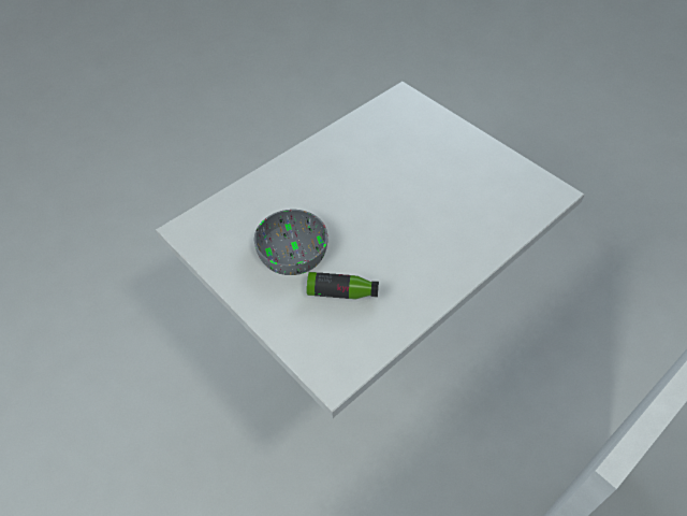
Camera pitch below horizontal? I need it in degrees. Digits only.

52

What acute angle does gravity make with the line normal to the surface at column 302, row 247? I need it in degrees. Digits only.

0

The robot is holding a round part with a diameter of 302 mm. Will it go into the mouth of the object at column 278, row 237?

Nope.

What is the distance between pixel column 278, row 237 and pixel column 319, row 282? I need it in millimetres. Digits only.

173

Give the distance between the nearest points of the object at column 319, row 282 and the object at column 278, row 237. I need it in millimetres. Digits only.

16

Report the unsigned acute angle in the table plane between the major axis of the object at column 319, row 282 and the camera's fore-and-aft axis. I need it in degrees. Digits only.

84

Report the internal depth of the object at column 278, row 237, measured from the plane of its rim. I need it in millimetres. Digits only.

37

